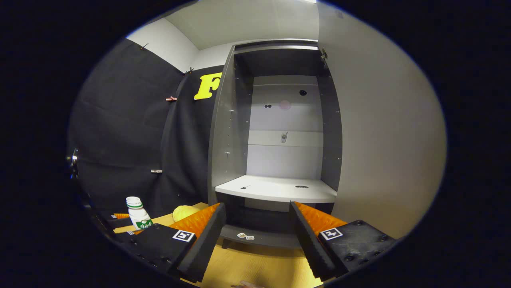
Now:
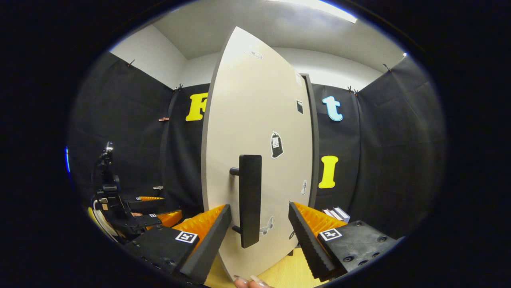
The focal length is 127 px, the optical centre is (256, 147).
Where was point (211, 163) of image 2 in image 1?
moved
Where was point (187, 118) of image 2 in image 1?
[195, 97]
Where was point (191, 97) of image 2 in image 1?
[202, 77]
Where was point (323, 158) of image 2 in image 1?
hidden
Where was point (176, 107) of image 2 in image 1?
[185, 88]
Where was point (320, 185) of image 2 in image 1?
hidden
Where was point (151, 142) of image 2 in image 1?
[155, 121]
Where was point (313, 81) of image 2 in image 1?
hidden
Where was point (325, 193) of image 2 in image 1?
hidden
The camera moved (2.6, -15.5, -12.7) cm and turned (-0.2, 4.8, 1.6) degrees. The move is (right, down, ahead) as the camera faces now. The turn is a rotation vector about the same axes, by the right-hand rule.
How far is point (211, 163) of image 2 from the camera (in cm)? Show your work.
Same point in image 1: it moved, so can't triangulate
Depth ≈ 13.2 cm
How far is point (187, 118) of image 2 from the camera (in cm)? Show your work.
Same point in image 1: (195, 97)
Lens distortion: too large to triangulate
Depth ≈ 91.3 cm
